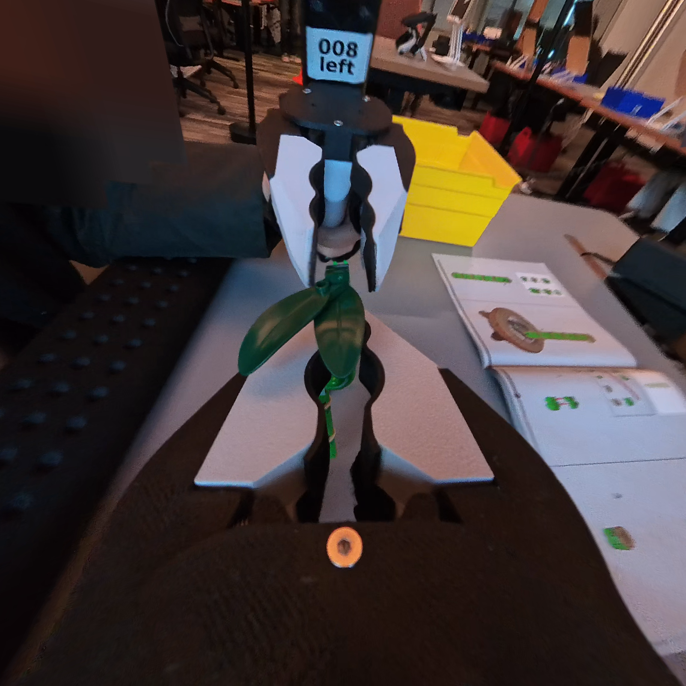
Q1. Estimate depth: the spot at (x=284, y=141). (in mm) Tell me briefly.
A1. That's 172 millimetres.

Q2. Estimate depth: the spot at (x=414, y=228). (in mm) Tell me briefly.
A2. That's 421 millimetres.

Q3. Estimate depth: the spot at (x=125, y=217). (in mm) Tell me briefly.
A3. That's 270 millimetres.

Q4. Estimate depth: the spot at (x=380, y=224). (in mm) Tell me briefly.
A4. That's 148 millimetres.

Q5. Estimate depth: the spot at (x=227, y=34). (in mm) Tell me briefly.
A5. That's 4058 millimetres.

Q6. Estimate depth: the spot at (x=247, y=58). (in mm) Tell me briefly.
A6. That's 2099 millimetres.

